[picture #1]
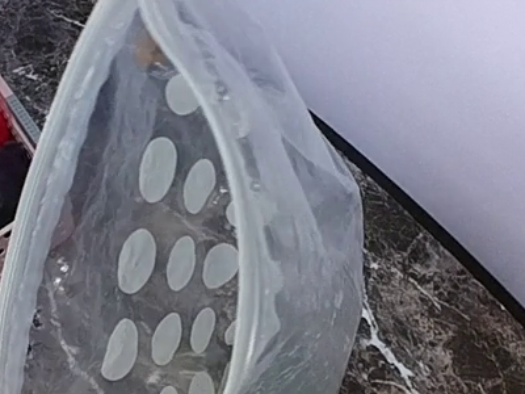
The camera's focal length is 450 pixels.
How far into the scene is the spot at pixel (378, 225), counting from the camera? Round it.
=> 48 centimetres
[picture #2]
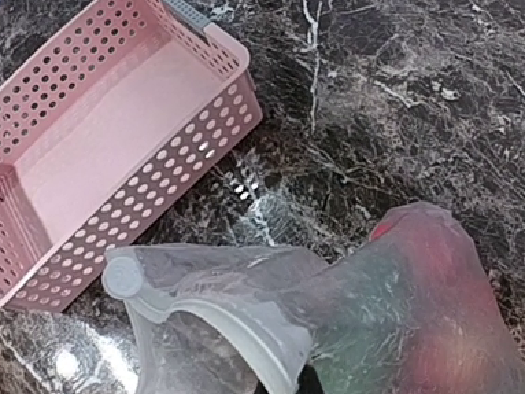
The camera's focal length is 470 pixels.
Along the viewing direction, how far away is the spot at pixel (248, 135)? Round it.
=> 42 centimetres
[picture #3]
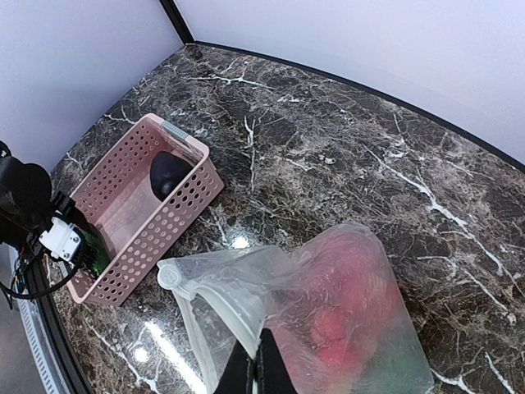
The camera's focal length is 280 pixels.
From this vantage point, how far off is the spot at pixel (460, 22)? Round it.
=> 26 centimetres
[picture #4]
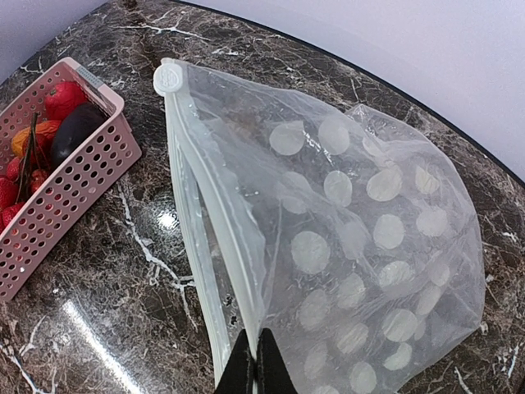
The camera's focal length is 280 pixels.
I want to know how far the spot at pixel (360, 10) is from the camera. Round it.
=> 32 centimetres
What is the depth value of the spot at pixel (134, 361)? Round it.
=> 22 centimetres
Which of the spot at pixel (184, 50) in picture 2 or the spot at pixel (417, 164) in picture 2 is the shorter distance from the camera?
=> the spot at pixel (417, 164) in picture 2
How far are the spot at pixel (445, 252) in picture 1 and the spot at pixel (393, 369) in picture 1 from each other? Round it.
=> 15 centimetres
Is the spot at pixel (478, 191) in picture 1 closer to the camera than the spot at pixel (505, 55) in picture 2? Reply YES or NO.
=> NO
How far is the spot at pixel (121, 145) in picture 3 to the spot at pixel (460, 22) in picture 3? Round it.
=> 58 centimetres
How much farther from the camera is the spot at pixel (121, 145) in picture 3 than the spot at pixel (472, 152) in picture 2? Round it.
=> 12 centimetres
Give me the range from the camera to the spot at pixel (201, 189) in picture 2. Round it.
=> 41 centimetres
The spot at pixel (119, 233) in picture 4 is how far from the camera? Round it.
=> 28 centimetres
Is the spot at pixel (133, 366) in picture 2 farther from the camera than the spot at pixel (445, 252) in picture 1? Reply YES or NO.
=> NO
